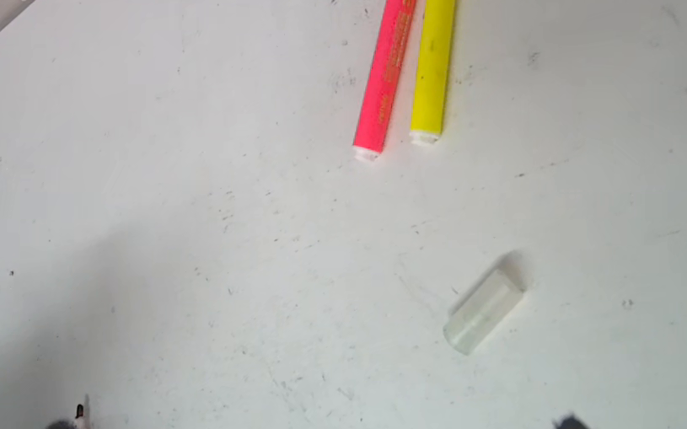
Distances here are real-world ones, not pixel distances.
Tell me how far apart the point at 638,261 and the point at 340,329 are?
14.6 centimetres

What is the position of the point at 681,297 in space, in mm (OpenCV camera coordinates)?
(127, 27, 229)

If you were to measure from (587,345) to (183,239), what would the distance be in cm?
25.3

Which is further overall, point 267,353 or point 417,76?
point 267,353

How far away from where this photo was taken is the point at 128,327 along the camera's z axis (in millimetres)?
410

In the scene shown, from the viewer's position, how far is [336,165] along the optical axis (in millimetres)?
321

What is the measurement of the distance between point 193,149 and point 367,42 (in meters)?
0.148

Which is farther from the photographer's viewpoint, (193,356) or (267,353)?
(193,356)

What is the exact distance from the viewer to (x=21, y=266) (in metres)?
0.501

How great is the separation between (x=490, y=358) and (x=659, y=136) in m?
0.113

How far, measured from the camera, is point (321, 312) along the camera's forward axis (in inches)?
12.59

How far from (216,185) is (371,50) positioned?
0.443ft

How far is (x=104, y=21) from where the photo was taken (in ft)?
1.550

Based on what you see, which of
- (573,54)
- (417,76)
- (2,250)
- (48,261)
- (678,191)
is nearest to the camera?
(678,191)

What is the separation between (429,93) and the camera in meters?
0.278

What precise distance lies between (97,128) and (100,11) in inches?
4.10

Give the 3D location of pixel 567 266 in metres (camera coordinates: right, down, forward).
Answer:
(0.094, 0.018, 0.252)

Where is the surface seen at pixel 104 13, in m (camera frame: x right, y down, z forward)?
(-0.211, -0.167, 0.472)

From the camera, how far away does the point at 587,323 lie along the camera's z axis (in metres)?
0.247

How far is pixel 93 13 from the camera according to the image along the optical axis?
48.3 centimetres

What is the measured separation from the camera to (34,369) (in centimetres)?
46.9

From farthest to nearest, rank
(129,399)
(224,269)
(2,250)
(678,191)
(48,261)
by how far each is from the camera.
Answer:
(2,250) → (48,261) → (129,399) → (224,269) → (678,191)

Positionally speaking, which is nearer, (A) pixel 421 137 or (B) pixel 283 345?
(A) pixel 421 137
